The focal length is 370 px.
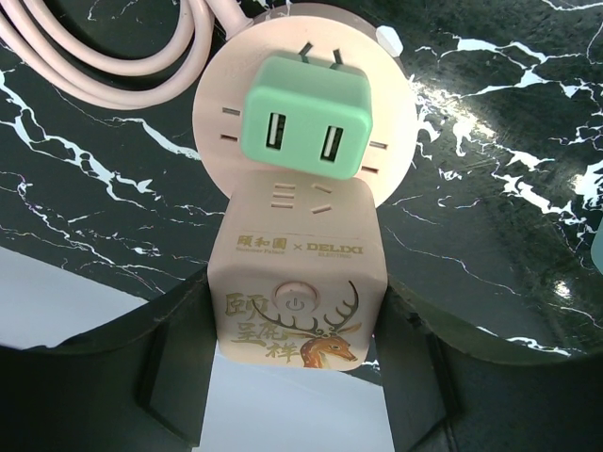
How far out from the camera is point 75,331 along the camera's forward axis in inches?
12.92

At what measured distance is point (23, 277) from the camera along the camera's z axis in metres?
0.291

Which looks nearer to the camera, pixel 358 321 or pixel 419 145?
pixel 358 321

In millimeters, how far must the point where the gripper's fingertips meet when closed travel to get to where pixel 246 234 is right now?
41

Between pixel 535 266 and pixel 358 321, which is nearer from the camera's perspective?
pixel 358 321

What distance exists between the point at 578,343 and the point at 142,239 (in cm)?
33.2

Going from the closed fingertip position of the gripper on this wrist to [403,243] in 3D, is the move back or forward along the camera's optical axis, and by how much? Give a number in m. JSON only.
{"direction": "forward", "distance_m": 0.083}

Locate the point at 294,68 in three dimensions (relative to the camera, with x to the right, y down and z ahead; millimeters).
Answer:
(-3, -54, 123)

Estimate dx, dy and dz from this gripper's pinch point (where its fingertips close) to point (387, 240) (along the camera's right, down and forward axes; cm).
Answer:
(5.5, -1.2, 8.3)

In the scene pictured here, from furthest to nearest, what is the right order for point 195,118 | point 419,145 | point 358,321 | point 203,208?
point 203,208, point 419,145, point 195,118, point 358,321

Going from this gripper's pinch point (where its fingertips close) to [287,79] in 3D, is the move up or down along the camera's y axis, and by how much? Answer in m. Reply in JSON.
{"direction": "up", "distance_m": 0.067}

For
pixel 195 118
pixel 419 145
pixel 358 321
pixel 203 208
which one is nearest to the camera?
pixel 358 321

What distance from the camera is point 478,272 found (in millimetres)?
242

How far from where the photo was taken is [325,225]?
4.78 inches

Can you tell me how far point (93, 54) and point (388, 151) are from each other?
5.70 inches

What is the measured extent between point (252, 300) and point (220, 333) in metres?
0.021

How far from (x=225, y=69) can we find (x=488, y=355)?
13.2 centimetres

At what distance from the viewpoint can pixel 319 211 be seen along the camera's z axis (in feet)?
0.418

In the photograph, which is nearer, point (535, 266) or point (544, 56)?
point (544, 56)

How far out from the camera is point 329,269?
10.8cm

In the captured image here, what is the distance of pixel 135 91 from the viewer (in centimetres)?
18.2

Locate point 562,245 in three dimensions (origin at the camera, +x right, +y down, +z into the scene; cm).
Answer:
(15.9, 1.0, 22.2)

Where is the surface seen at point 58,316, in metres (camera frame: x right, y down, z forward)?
(-0.213, 0.076, 0.318)

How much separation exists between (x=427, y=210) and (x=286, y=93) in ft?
0.441

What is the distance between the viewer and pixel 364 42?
13.5 centimetres

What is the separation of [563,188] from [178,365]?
211 mm

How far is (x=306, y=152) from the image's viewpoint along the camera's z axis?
11.8cm
